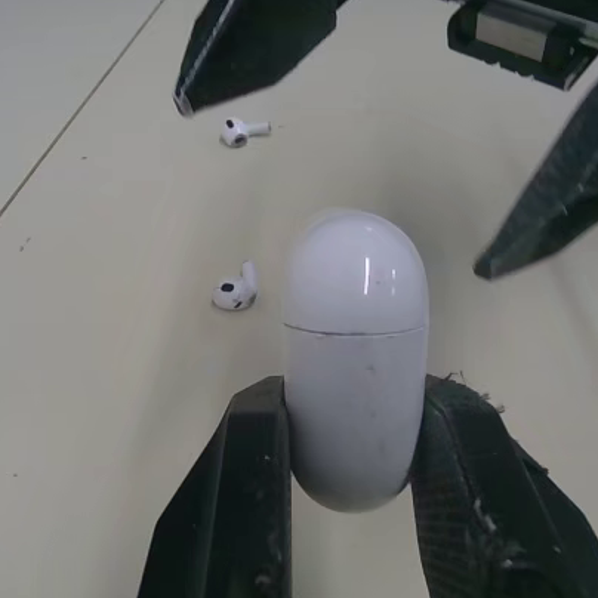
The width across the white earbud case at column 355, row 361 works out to 1.9 centimetres.
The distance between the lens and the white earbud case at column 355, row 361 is 7.4 centimetres.
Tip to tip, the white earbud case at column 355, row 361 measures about 4.2 centimetres.
